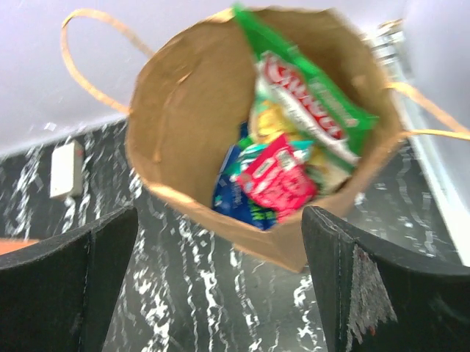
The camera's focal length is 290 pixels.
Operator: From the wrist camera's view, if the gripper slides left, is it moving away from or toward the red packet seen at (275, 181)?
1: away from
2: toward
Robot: 1
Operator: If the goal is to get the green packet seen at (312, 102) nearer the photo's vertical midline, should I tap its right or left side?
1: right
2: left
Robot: 1
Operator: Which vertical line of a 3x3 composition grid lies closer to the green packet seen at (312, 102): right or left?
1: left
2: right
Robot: 2
